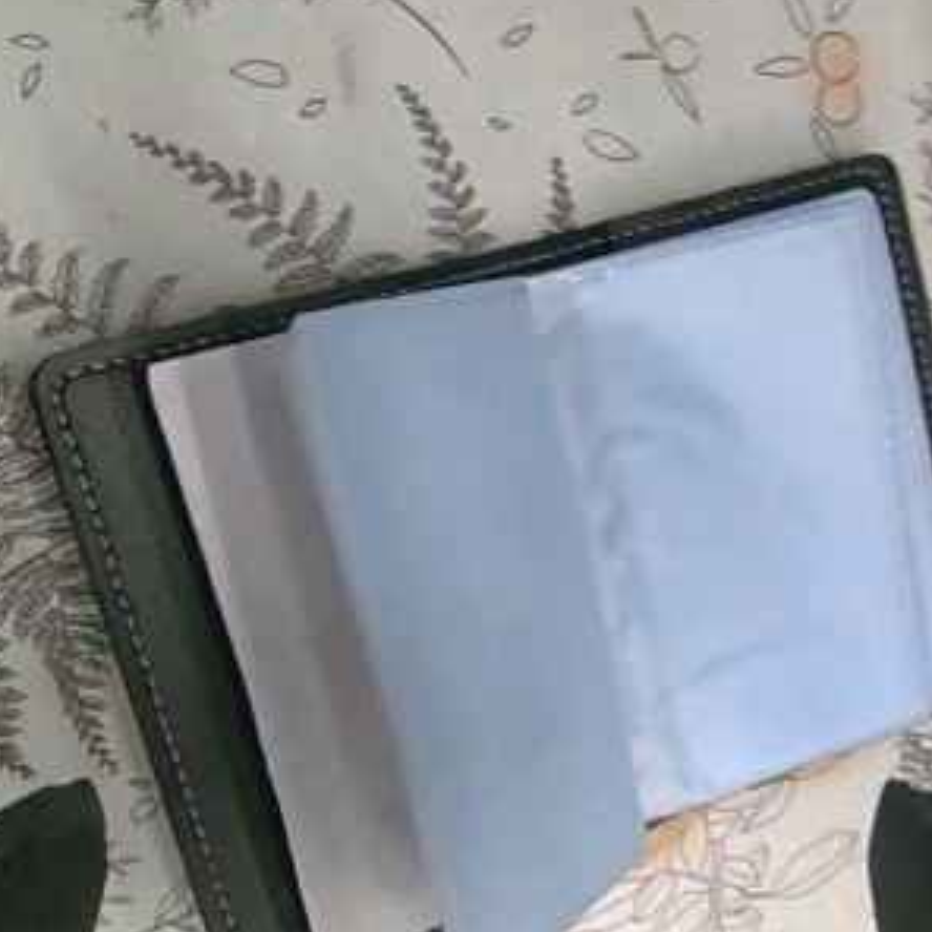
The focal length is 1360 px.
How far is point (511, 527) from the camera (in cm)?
20.6
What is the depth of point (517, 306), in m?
0.209
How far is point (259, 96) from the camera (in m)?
0.209
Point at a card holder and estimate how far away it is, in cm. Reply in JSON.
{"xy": [539, 329], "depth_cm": 21.6}
